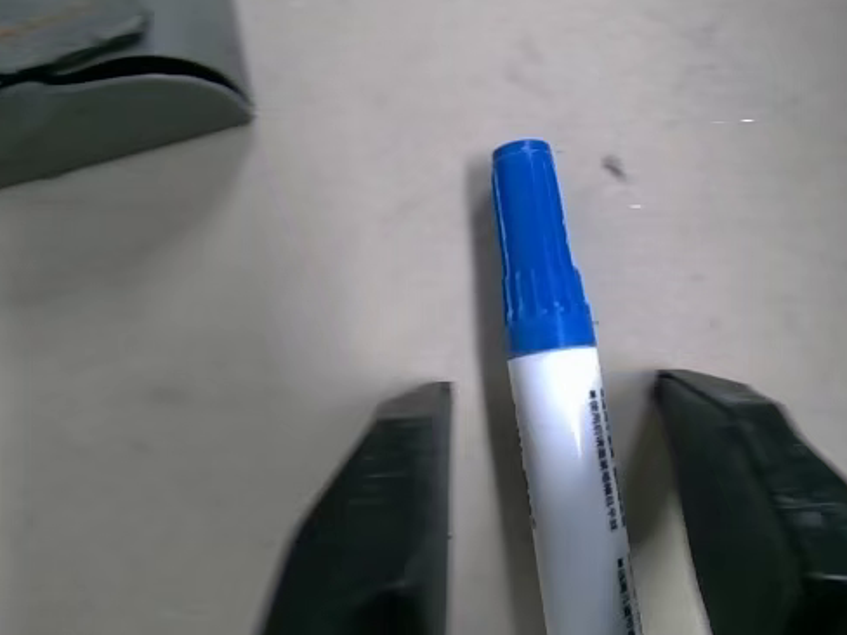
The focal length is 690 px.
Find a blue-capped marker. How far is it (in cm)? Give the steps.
Location: (589, 602)
Opposite edges: (522, 447), (608, 433)
Span in pixels = sqrt((608 - 522)^2 + (447 - 433)^2) = 87 px
Physical span: about 1.3 cm
Depth = focal length * physical span / span in pixels = 690 * 1.3 / 87 = 10.3 cm
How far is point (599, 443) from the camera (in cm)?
10.0
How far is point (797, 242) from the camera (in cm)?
10.8
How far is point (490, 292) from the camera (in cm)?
11.1
